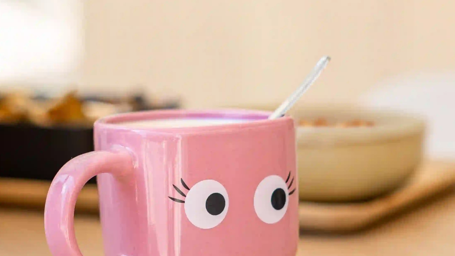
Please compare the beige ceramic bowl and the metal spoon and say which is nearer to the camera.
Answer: metal spoon
